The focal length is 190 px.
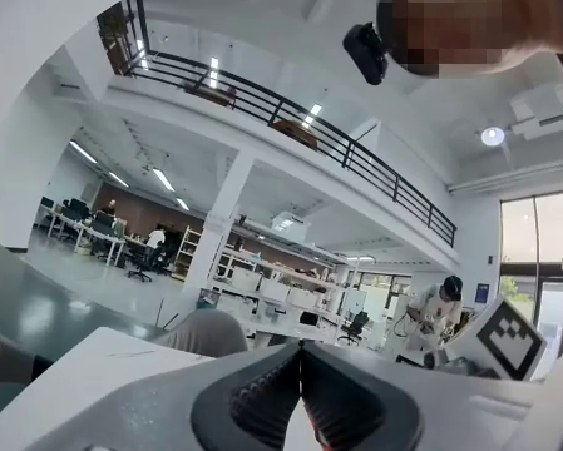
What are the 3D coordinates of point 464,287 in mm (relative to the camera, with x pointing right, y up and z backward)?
(4450, -1389, -3218)

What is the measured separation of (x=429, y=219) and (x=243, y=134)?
4193 millimetres

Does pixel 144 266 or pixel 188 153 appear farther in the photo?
pixel 144 266

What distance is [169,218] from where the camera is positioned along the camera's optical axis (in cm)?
682.3

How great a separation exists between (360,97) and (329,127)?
141.3 centimetres

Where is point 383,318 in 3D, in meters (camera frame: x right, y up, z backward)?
(3.324, -3.035, -5.184)

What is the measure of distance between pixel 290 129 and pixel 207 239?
218.6 centimetres

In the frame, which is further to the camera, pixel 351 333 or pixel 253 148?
pixel 351 333

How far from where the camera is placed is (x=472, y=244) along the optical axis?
347.9cm

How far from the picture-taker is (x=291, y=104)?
2952 millimetres

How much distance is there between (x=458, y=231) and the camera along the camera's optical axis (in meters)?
3.95

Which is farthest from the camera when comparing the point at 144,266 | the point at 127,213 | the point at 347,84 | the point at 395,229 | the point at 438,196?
the point at 127,213

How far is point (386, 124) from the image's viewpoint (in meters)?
3.71

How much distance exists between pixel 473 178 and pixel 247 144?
239.95 inches

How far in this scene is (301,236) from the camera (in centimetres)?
257.8

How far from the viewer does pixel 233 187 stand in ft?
7.50

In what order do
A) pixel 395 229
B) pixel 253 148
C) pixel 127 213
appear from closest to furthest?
pixel 253 148, pixel 395 229, pixel 127 213

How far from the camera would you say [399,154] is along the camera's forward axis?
3856mm

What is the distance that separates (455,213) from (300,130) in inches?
195.25

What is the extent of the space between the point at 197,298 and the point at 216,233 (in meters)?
0.75

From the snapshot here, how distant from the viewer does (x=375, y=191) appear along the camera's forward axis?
9.335 ft

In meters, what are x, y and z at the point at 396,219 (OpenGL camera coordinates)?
(2.041, 0.146, -3.018)

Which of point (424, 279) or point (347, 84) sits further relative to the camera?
point (424, 279)
